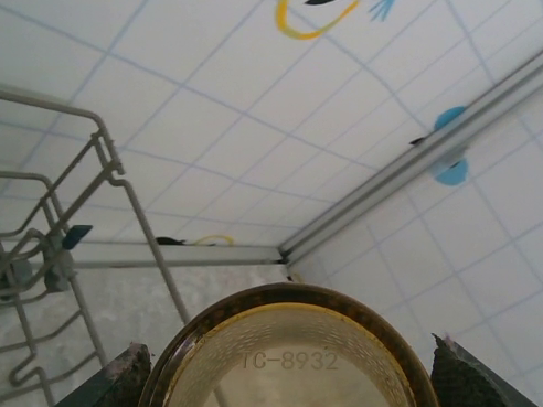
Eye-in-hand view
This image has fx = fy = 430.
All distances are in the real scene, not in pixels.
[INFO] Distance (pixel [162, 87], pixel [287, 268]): 0.44 m
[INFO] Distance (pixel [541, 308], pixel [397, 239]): 0.20 m
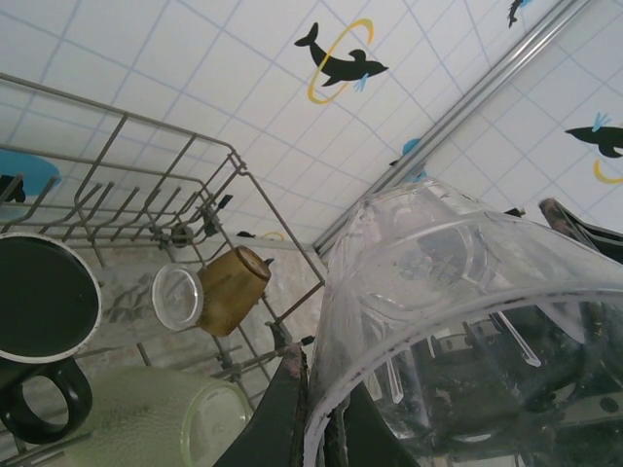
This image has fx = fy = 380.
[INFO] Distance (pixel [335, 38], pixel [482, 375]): 0.46 m
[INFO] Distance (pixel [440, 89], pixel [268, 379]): 0.58 m
